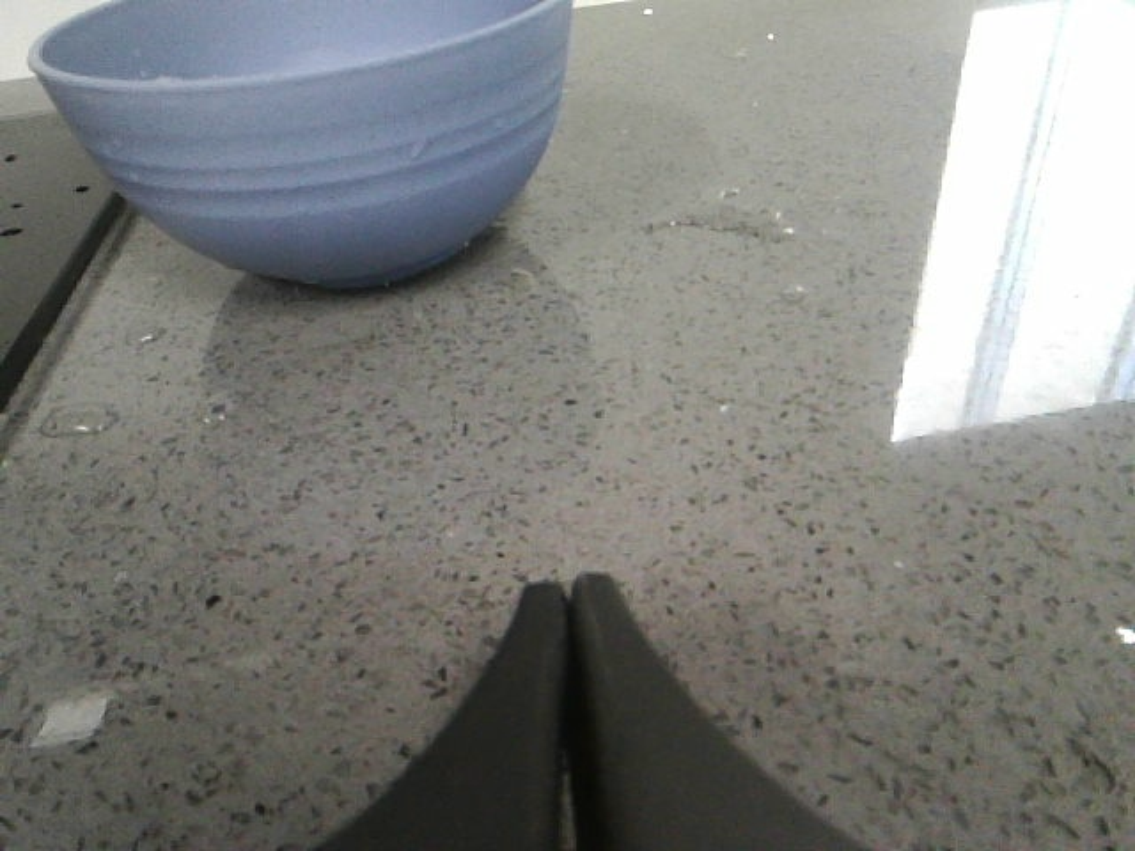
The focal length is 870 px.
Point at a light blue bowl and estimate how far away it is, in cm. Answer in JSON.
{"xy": [318, 126], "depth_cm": 19.8}
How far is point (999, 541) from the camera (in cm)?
16.7
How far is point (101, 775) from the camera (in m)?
0.142
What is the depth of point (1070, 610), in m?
0.153
